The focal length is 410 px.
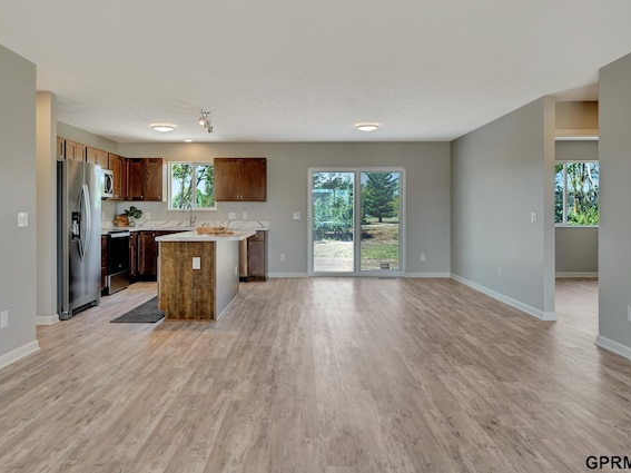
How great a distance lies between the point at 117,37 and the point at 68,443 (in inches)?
110

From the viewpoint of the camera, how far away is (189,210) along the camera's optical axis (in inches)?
309

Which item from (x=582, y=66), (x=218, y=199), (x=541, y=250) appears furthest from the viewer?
(x=218, y=199)

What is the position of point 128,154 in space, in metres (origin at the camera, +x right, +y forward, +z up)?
(-3.54, 7.75, 1.56)

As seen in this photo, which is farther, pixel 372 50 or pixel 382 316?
pixel 382 316

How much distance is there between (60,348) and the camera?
3.59 m

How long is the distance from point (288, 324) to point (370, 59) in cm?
273

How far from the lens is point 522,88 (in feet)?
14.6

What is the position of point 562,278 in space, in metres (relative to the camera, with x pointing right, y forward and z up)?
(4.68, 7.92, -0.80)

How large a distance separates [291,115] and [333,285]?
2902mm

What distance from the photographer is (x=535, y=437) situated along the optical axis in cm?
215

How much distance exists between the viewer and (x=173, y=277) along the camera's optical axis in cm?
459

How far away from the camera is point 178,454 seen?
77.1 inches

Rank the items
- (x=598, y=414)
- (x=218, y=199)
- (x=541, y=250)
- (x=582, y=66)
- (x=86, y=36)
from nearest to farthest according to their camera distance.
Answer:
(x=598, y=414) → (x=86, y=36) → (x=582, y=66) → (x=541, y=250) → (x=218, y=199)

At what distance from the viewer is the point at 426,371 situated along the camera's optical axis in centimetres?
310

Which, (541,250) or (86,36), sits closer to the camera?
(86,36)

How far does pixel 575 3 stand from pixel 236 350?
11.5 feet

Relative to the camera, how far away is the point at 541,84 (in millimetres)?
4299

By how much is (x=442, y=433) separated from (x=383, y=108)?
407 centimetres

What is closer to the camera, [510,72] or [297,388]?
[297,388]

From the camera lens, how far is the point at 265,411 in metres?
2.42

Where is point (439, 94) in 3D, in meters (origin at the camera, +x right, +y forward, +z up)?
(1.38, 4.66, 1.60)

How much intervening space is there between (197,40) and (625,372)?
13.5 ft
